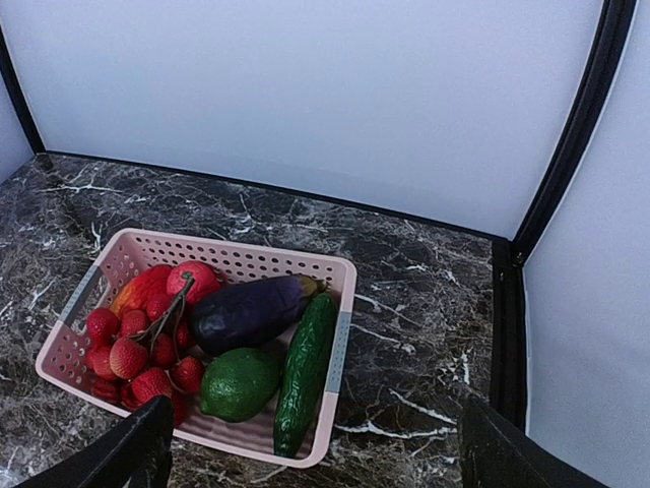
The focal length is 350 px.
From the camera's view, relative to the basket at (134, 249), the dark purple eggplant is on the right.
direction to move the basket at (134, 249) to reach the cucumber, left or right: right
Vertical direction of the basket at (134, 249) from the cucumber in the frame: up
